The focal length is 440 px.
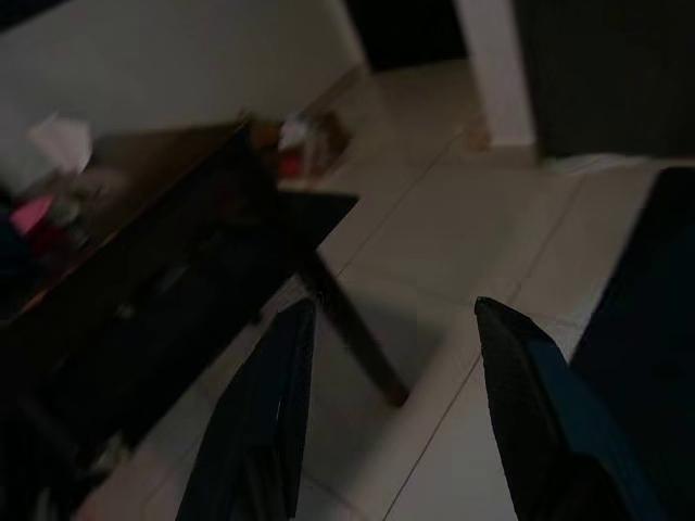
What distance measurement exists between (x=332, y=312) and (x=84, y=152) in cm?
57.4

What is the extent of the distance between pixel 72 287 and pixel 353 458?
0.679 metres

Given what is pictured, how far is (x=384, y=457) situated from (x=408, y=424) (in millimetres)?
83

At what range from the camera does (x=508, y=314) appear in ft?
0.324

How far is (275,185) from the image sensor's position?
0.676 m

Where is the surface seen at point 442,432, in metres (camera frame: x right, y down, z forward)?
(0.192, 0.356, 0.896)

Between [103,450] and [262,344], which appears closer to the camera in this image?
[262,344]

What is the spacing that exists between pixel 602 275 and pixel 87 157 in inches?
43.87

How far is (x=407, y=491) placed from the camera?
2.775 ft

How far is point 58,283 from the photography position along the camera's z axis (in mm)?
481

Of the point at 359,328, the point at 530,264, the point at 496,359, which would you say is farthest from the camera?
the point at 530,264

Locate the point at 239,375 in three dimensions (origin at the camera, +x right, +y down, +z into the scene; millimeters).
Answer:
(-21, 22, 83)

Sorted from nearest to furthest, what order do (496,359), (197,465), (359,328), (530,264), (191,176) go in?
(197,465), (496,359), (191,176), (359,328), (530,264)

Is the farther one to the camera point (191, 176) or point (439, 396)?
point (439, 396)

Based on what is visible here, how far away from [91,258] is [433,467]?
27.92 inches

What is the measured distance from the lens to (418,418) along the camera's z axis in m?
0.940

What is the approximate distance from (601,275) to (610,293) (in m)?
0.058

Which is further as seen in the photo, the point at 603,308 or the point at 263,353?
the point at 603,308

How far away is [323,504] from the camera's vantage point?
2.922ft

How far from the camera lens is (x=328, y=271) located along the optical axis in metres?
0.795

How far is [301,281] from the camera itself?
768 millimetres

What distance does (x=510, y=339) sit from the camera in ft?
0.287

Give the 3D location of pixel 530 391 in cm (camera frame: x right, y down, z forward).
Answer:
(3.3, 2.4, 7.8)
